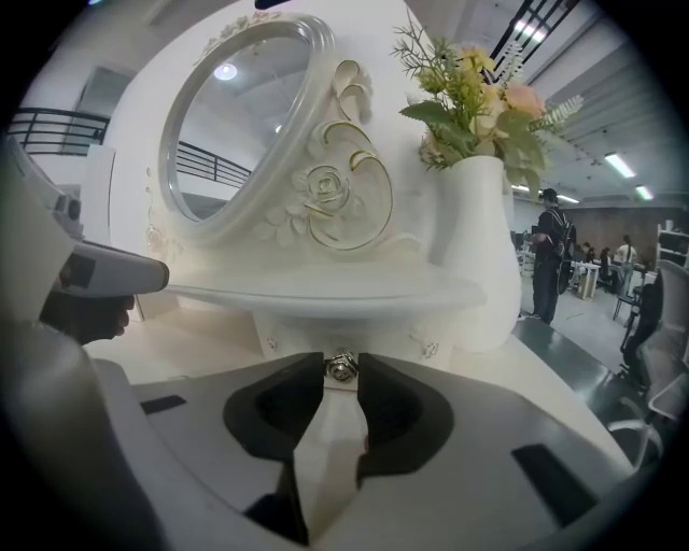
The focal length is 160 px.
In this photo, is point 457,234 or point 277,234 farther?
point 277,234

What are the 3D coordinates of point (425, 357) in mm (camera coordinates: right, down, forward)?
(62, 66, 110)

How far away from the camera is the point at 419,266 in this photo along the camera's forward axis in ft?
0.647

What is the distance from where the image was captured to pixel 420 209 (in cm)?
21.7

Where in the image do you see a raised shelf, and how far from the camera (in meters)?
(323, 291), 0.101 meters

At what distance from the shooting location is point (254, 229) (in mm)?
229

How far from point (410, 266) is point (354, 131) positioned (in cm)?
19.3

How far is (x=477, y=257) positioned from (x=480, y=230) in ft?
0.089

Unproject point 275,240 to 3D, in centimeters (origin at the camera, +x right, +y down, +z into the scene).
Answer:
(-10.5, -4.9, 22.8)

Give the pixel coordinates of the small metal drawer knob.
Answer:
[340, 368]

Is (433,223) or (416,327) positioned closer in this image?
(416,327)

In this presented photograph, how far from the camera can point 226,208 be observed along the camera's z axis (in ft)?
0.711

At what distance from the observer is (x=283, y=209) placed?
0.215 m

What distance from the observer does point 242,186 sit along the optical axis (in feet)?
0.674

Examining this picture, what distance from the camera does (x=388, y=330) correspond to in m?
0.107

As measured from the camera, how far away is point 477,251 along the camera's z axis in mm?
131

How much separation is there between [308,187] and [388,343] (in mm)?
199

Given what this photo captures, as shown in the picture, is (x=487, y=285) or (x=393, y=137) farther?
(x=393, y=137)

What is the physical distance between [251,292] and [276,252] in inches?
5.34
